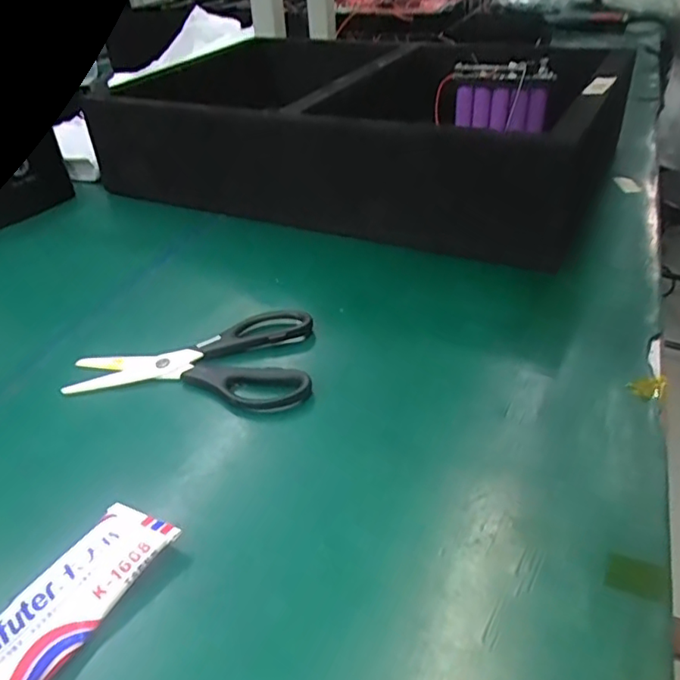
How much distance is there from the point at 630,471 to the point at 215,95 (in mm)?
693

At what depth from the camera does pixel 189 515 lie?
1.138 ft

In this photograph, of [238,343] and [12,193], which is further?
[12,193]

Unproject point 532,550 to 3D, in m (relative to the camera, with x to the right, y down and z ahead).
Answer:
(0.100, 0.110, 0.309)

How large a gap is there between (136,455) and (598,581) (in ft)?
0.927

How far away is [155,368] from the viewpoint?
44.8cm

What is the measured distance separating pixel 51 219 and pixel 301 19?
655 millimetres

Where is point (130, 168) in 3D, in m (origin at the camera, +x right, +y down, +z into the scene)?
(-0.243, -0.199, 0.689)

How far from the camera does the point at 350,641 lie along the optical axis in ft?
0.920

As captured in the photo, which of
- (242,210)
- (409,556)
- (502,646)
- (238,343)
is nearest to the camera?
(502,646)

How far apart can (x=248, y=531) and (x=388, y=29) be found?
97.7 cm

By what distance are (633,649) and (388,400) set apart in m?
0.206

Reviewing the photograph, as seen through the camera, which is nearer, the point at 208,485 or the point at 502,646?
the point at 502,646

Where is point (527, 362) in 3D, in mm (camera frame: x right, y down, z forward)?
(136, 16, 432)

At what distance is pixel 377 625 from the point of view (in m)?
0.286

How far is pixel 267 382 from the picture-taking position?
16.70 inches

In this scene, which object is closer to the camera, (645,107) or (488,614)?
(488,614)

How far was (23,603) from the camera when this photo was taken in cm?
28.0

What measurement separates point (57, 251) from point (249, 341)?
322mm

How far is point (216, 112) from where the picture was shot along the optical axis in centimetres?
59.9

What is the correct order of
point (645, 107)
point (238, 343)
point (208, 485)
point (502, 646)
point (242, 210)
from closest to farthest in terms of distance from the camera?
1. point (502, 646)
2. point (208, 485)
3. point (238, 343)
4. point (242, 210)
5. point (645, 107)

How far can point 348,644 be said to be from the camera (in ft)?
0.916

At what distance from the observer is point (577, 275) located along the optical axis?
52.1cm
